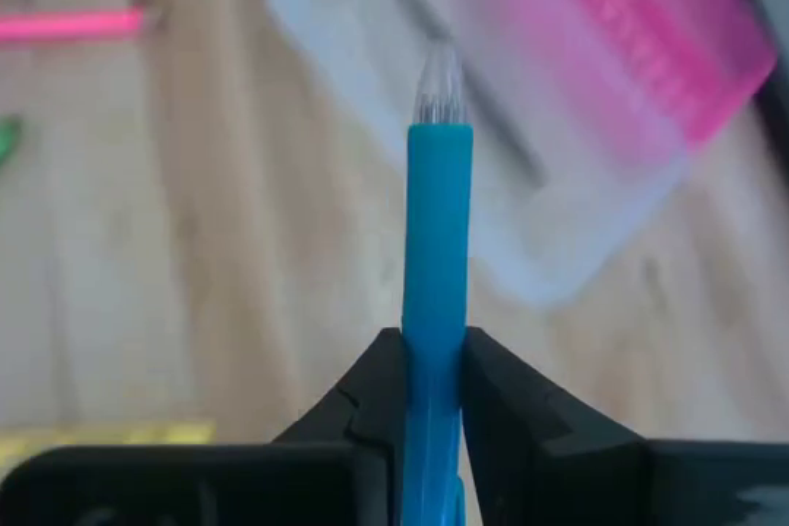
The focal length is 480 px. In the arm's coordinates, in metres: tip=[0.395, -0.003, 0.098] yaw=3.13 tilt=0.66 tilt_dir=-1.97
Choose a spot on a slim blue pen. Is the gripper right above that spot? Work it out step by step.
Slim blue pen: at (434, 233)
Going straight down, the gripper lands at: (334, 365)
Gap right in the picture: about -0.006 m, after correcting for the viewing angle (in raw pixels, the point is right of the landing spot)
Gap up in the picture: about 0.020 m
Picture right, in the arm's axes = (cos(yaw), sin(yaw)) = (cos(3.13), sin(3.13)) = (-1.000, 0.012)
Picture up, in the arm's axes = (-sin(yaw), cos(yaw)) = (-0.012, -1.000)
Move = gap right * picture right + gap up * picture up = -0.006 * (-1.000, 0.012) + 0.020 * (-0.012, -1.000) = (0.006, -0.020) m
Target = tip + move = (0.395, -0.003) + (0.006, -0.020) = (0.401, -0.023) m
Distance to move = sqrt(0.006^2 + (-0.020)^2) = 0.021 m
Lined up (within 0.02 m)? 0.021 >= 0.02, so no
